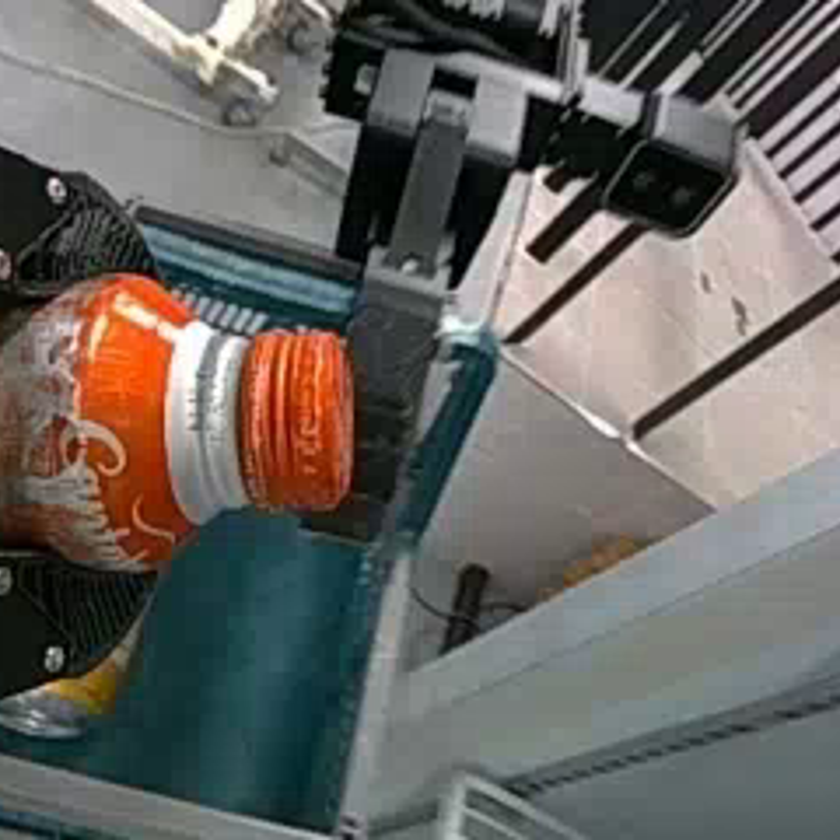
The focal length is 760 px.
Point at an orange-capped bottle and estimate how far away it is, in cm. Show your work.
Location: (54, 421)
Edges: (54, 295), (54, 551)
Size in pixels = 551 - 295 = 256 px
Real size ≈ 4.4 cm
Depth = focal length * real size / size in pixels = 760 * 4.4 / 256 = 13.1 cm
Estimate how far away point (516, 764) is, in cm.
47.2
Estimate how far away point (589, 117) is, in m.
0.298
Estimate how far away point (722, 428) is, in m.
1.505
